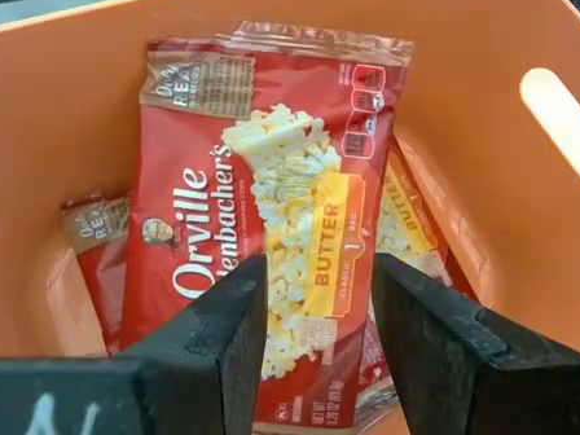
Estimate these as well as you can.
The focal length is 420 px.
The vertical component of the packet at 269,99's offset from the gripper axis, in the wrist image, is 3.7 cm up.
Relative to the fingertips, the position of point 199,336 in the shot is lower.
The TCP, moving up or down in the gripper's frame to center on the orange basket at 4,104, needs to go 3.7 cm up.
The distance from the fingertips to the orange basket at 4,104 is 14.7 cm.
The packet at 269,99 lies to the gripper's left.
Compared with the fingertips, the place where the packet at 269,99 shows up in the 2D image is higher.
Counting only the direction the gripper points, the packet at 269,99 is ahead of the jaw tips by 8.3 cm.
